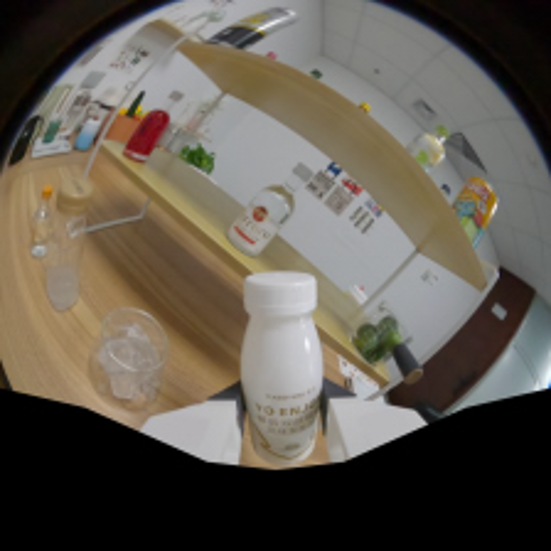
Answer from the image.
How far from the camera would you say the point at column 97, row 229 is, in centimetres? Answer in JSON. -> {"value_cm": 27}
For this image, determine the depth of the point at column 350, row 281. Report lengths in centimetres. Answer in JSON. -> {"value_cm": 207}
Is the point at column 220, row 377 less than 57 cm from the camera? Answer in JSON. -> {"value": true}
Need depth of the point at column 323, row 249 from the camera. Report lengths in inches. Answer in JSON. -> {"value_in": 79}
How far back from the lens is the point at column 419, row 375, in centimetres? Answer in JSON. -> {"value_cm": 14}
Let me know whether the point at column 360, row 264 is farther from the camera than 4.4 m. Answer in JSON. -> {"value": false}
